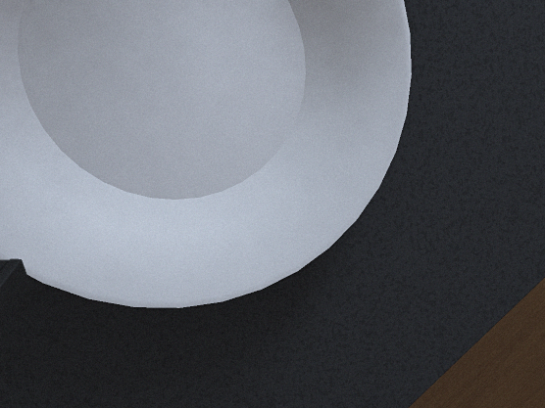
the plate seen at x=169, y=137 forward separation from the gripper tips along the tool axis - 7 inches.
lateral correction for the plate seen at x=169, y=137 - Left.
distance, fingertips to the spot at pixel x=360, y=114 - 8 inches.
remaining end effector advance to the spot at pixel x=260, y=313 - 6 inches.
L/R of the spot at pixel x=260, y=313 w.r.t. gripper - Left.
